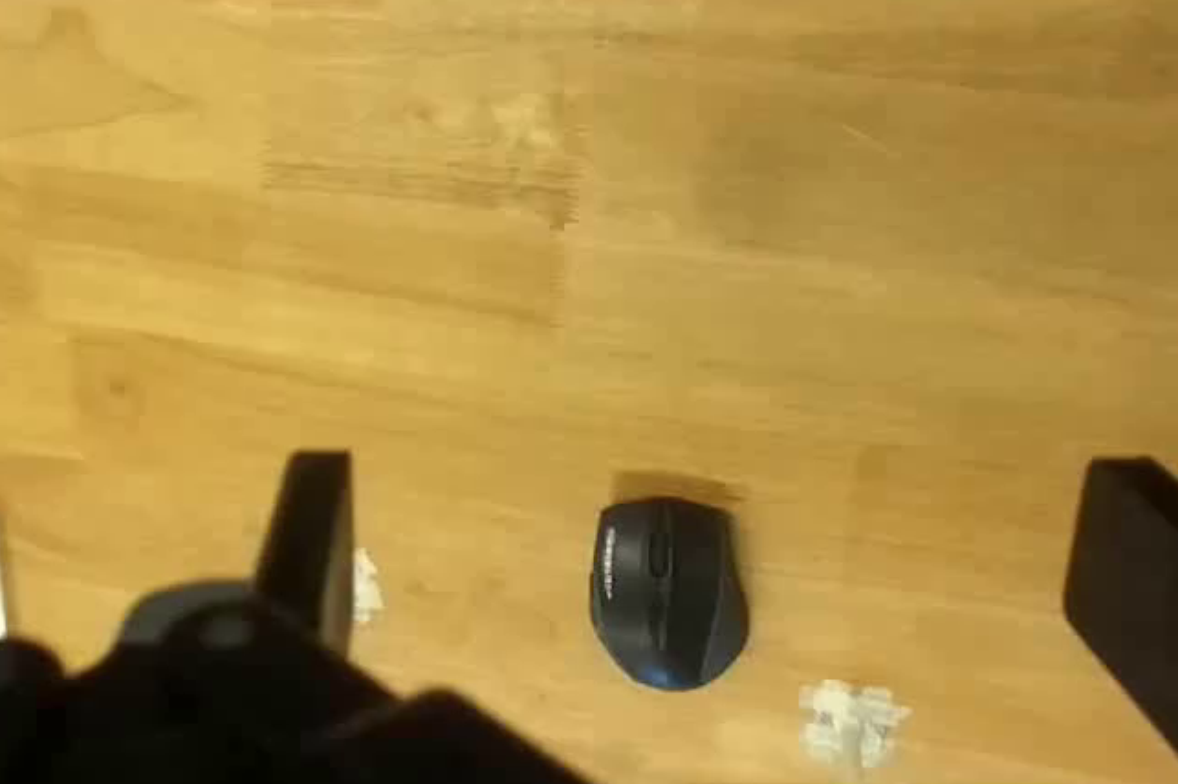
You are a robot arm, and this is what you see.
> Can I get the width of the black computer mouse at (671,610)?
6.5 cm
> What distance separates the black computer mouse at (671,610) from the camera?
58.9 cm
